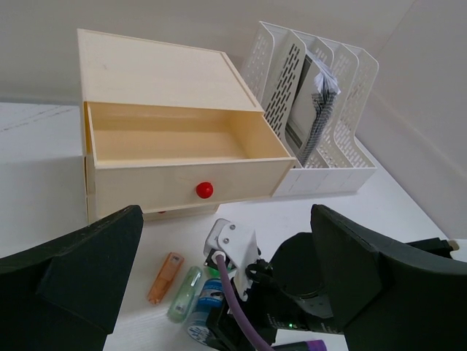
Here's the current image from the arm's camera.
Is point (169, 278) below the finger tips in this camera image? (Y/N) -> Y
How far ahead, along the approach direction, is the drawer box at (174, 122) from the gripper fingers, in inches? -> approx. 9.6 in
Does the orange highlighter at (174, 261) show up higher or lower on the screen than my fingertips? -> lower
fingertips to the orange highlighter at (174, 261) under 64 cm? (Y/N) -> Y
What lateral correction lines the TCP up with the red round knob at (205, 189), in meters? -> 0.027 m to the left
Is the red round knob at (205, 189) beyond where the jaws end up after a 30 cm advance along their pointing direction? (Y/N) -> N
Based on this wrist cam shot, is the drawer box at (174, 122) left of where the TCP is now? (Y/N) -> Y
